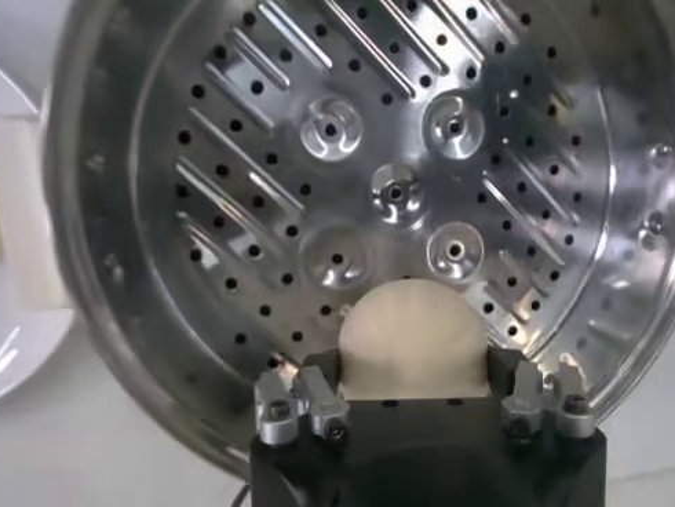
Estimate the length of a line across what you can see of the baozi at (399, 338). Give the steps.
Actual span: about 7.3 cm
Edge pixels: (339, 338), (486, 338)
Span in pixels = 486 - 339 = 147 px
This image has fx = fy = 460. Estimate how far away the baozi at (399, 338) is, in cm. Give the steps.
Distance from the camera = focal length * actual span / span in pixels = 460 * 7.3 / 147 = 22.8 cm
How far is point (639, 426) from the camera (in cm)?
53.8
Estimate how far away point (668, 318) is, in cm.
23.5
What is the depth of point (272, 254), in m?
0.257
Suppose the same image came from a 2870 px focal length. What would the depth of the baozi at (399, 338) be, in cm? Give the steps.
Distance from the camera = focal length * actual span / span in pixels = 2870 * 7.3 / 147 = 142.5 cm
